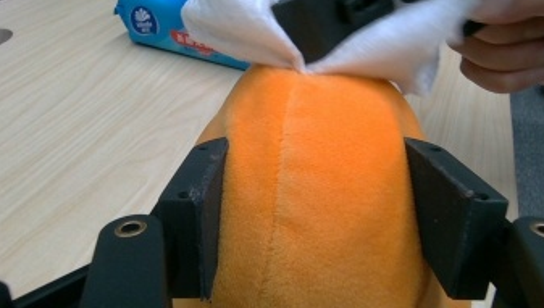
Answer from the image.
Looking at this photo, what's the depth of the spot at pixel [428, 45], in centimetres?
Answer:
11.5 cm
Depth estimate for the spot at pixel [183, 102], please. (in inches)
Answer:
11.6 in
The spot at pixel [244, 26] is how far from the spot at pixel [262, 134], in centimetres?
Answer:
4.1 cm
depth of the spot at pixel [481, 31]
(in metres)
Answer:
0.149 m
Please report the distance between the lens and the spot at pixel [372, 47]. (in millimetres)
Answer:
115 mm
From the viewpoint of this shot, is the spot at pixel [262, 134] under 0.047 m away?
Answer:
No
